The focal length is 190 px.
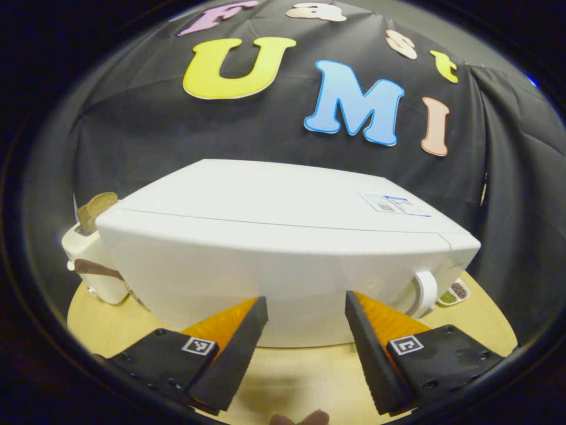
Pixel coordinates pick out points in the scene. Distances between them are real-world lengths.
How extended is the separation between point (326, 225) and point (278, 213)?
4.2 cm

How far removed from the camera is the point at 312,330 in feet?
0.607

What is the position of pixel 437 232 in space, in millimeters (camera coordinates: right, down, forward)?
(165, 24, 151)

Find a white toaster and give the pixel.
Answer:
(111, 290)

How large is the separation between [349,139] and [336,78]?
0.261 metres

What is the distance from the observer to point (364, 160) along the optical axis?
0.590 m

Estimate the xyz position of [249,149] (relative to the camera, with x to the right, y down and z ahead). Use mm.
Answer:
(-109, -219, 548)

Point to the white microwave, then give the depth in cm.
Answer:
(282, 248), 12.0 cm

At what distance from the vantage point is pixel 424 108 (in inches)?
19.87

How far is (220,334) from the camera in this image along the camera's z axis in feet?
0.270

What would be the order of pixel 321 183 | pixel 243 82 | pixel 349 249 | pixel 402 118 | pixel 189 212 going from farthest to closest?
pixel 402 118, pixel 243 82, pixel 321 183, pixel 189 212, pixel 349 249

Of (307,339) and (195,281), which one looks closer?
(195,281)

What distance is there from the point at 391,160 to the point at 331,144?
0.816 feet

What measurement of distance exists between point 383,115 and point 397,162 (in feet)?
0.681

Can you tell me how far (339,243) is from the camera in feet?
0.411

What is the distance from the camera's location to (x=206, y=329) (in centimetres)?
8.6

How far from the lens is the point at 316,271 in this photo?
13.0 cm

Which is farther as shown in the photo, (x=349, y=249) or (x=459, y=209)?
(x=459, y=209)

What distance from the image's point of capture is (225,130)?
51.5cm
